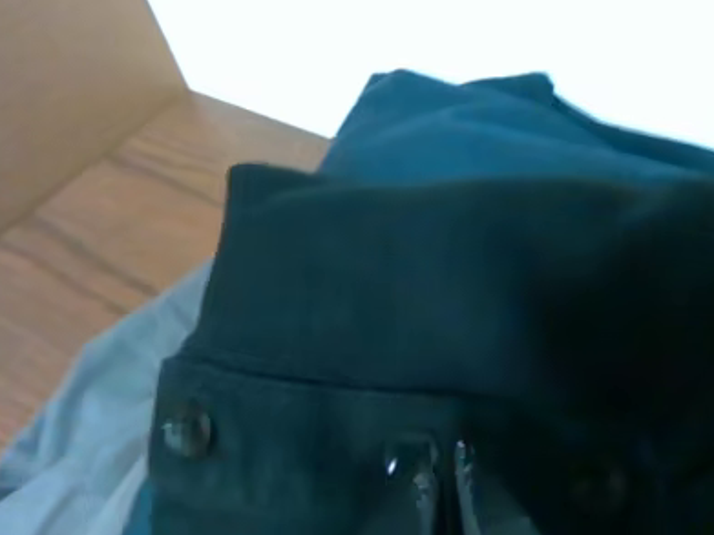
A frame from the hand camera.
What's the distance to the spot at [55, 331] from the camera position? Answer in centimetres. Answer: Approximately 31.5 centimetres
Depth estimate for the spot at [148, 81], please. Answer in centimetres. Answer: Approximately 40.7 centimetres
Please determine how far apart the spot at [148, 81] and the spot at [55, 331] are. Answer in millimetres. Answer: Approximately 178 millimetres
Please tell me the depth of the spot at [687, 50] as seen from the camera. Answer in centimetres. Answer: Approximately 19.7 centimetres
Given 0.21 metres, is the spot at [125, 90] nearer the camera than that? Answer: No
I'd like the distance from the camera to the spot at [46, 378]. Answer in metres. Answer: Approximately 0.298 metres
